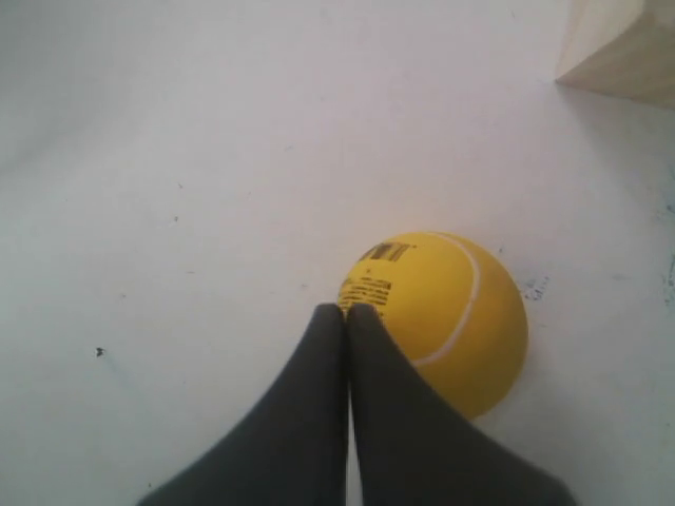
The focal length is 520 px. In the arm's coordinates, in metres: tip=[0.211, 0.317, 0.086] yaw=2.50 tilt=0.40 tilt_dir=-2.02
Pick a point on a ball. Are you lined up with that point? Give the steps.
Ball: at (462, 336)
Spot straight below the gripper: (347, 322)
Error right in the image ≈ 0.033 m
Error up in the image ≈ 0.006 m (as if seen from straight overhead; perspective puts the point's pixel below the landing spot)
Image right, in the arm's axes = (cos(yaw), sin(yaw)) = (cos(2.50), sin(2.50)) = (-0.801, 0.598)
Image up, in the arm's axes = (-sin(yaw), cos(yaw)) = (-0.598, -0.801)
Move = error right × image right + error up × image up = 0.033 × (-0.801, 0.598) + 0.006 × (-0.598, -0.801) = (-0.030, 0.015) m
Target = tip + move = (0.211, 0.317) + (-0.030, 0.015) = (0.181, 0.332) m
Length of the move = √((-0.030)² + 0.015²) = 0.034 m
Lined up (within 0.02 m)? 0.034 ≥ 0.02, so no
